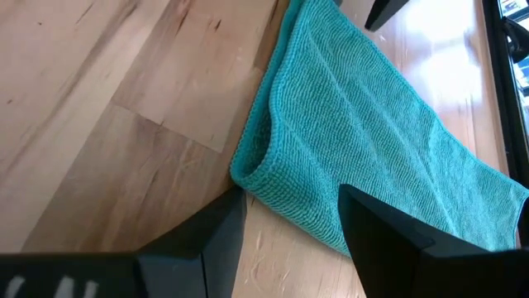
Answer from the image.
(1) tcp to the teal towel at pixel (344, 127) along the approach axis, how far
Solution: Approximately 5.0 centimeters.
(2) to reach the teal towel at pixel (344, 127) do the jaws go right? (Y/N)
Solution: Y.
